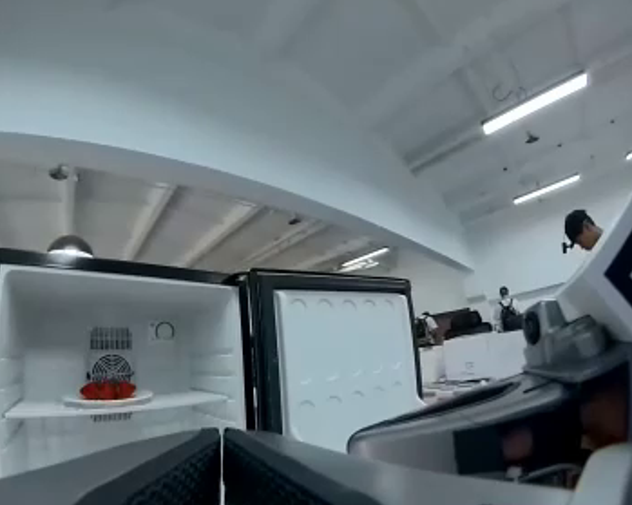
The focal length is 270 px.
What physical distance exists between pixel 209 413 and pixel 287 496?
0.496 m

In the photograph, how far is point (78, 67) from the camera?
111.6 centimetres

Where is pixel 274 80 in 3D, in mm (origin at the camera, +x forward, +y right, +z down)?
(2485, -302, -1662)

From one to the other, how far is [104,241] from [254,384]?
198.61 inches

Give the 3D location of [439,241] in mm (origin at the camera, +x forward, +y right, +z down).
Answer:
(4326, 1870, -187)

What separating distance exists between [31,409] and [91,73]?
1.908 metres

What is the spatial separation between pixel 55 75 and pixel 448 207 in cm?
588.3

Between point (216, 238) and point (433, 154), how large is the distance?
3.614 metres

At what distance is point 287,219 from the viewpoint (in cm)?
445.1

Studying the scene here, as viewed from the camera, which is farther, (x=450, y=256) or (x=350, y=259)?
(x=350, y=259)

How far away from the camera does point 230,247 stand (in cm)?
486.5

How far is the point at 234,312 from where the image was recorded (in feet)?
1.498

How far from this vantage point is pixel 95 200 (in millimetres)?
3056

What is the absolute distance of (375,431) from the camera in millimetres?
120

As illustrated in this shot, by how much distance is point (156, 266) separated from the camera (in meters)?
0.373

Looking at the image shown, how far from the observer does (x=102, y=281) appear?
0.303 meters

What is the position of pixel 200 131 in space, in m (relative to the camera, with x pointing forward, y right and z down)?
(1.606, -0.690, -0.808)

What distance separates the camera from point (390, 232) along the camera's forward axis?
10.504ft

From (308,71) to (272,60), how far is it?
39.5cm

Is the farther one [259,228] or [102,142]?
[259,228]

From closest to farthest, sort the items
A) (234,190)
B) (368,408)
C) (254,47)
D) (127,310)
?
(127,310), (368,408), (234,190), (254,47)

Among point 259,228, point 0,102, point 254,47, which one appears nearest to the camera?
point 0,102

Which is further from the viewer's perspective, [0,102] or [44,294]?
[0,102]
